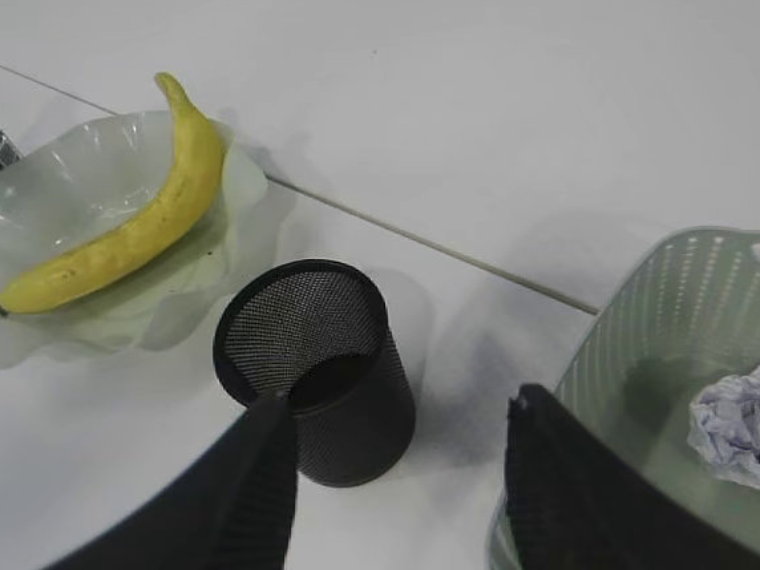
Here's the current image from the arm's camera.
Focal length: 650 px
Estimate the distance between the fingertips and the basket seen at (702, 312). Report lengths in cm. Roughly is fine. Don't use digits. Answer: twenty-eight centimetres
how much left or right till im lined up with the banana
Report lengths in cm. Roughly is fine. Don't use digits. Answer: left by twenty centimetres
How far ahead of your fingertips is the banana, counting only the way the gripper faces in cm? Roughly is fine. Don't use digits. Answer: thirty-one centimetres
